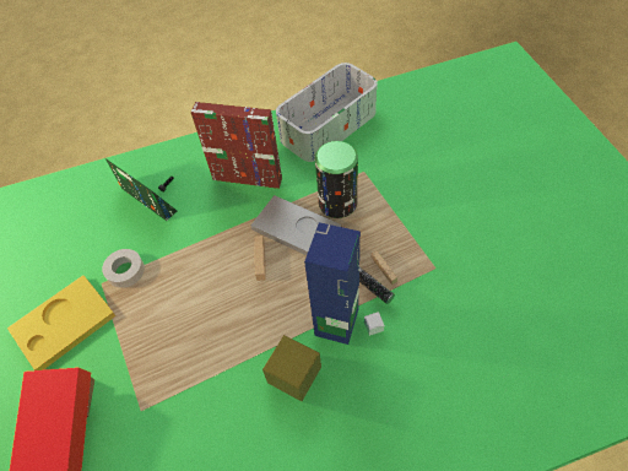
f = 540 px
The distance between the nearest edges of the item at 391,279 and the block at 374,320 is 5.9 cm.
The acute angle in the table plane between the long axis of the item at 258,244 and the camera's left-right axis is 85 deg.
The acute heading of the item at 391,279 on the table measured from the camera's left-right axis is 61 deg.
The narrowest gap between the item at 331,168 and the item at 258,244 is 10.9 cm.
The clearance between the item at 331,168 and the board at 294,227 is 1.0 cm.
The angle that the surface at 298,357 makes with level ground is 0 deg.
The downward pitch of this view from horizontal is 56 deg.
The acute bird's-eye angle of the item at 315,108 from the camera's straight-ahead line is 51 deg.
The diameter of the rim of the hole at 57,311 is 4.5 cm.
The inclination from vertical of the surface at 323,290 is 0 deg.
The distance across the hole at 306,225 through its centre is 3.6 cm.
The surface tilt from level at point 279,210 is 0 deg.
